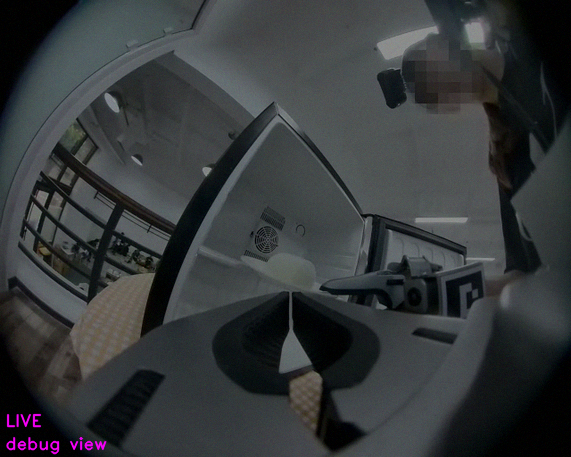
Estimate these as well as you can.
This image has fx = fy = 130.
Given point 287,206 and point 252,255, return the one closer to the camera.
Looks like point 252,255.
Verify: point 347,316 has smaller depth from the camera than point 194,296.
Yes.
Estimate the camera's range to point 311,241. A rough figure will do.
About 51 centimetres from the camera.
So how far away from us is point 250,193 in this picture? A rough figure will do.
Depth: 38 centimetres.
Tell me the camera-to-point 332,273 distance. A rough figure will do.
Maybe 39 centimetres.
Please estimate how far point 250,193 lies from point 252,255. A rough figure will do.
18 centimetres or so.
